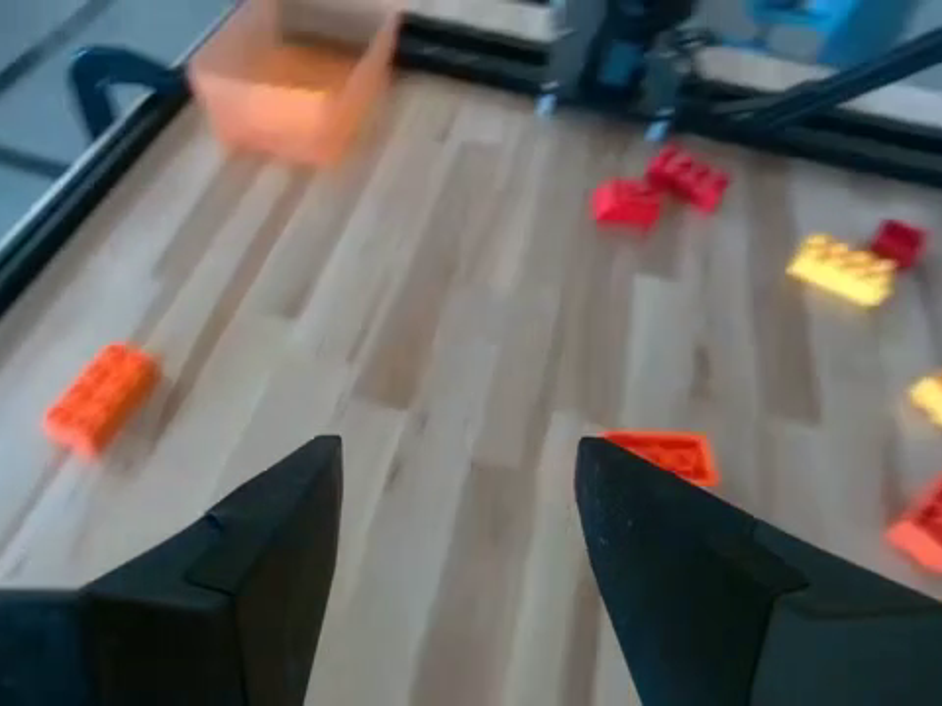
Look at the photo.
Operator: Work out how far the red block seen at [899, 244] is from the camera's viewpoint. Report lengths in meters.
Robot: Depth: 0.49 m.
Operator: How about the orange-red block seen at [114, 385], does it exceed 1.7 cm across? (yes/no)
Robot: yes
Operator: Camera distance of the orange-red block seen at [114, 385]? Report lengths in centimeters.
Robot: The depth is 37 cm.
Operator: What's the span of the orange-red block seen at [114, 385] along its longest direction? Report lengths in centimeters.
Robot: I'd guess 7 cm.
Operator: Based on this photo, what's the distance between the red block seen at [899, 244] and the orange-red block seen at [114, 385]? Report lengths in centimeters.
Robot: I get 58 cm.
